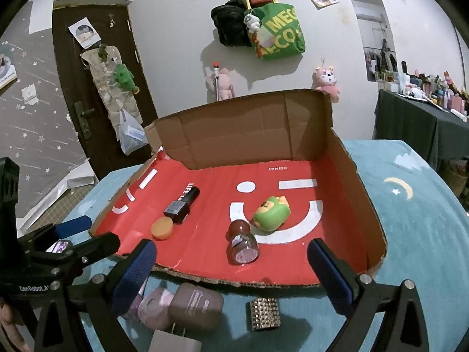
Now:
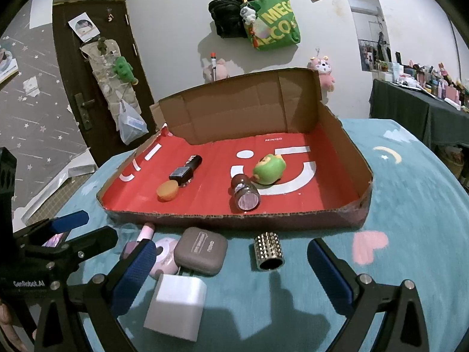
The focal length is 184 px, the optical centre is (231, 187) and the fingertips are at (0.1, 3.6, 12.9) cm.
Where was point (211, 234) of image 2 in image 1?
[206, 292]
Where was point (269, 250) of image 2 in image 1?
[265, 319]
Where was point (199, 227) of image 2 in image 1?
[194, 283]
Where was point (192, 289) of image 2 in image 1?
[186, 349]
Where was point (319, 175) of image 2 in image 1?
[326, 219]
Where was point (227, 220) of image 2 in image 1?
[223, 284]
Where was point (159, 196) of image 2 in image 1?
[154, 235]
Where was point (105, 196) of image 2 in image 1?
[98, 231]
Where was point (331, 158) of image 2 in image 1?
[340, 197]
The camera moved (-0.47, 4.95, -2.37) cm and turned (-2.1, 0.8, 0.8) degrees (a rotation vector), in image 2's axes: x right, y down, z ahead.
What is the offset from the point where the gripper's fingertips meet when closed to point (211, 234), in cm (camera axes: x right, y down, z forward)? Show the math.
In image 1: (206, 292)
Lens distortion: too large to triangulate
Depth ≈ 18.4 cm
Right of the camera ≈ -2.0 cm
Down from the camera ≈ 4.9 cm
Offset = (right, down, depth) - fingertips = (-2.0, 4.9, 18.4) - (0.1, 3.6, 12.9) = (-2.1, 1.3, 5.5) cm
Would closing now pinch that exact spot? no
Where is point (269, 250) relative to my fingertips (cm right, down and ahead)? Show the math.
In image 1: (265, 319)
Lens distortion: too large to triangulate
Depth ≈ 15.0 cm
Right of the camera ≈ 3.3 cm
Down from the camera ≈ 5.5 cm
Offset = (right, down, depth) - fingertips = (3.3, 5.5, 15.0) - (0.1, 3.6, 12.9) = (3.2, 1.9, 2.1) cm
Would closing now pinch that exact spot? no
